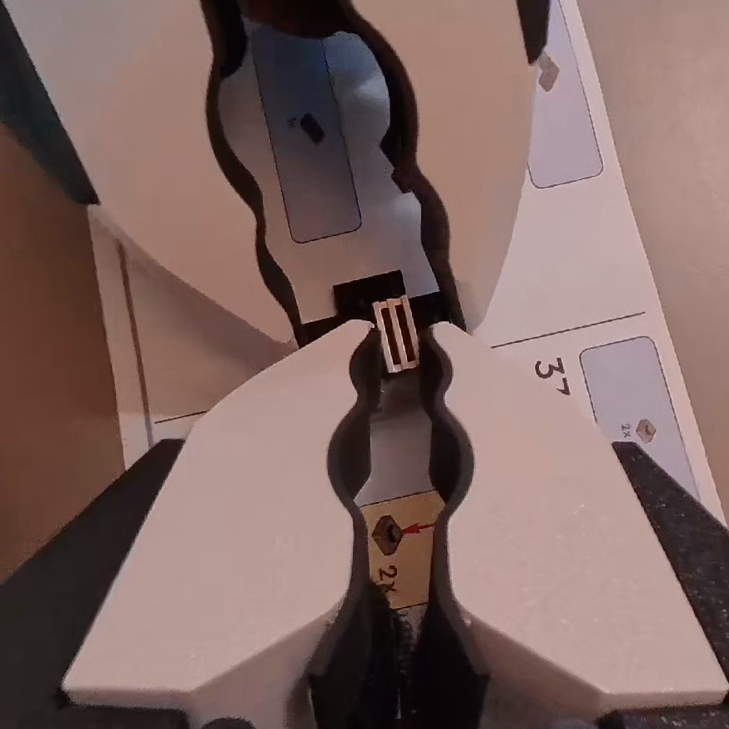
depth at the point at [669, 303] (m) = 0.15
the point at [541, 344] distance from viewpoint (m) = 0.15
camera depth of the point at [511, 165] (m) = 0.12
distance camera to the point at [304, 162] (m) = 0.16
the point at [511, 503] distance from viewpoint (m) = 0.08
